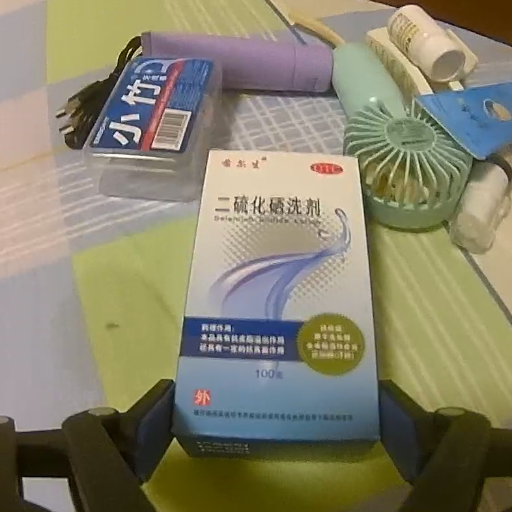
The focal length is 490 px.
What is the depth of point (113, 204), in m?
0.232
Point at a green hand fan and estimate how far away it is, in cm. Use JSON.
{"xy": [406, 165], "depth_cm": 20.8}
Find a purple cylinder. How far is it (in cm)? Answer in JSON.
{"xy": [253, 64], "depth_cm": 25.9}
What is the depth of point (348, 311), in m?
0.155
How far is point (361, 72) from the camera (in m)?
0.253
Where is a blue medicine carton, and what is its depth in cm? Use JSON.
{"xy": [279, 283], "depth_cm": 16.0}
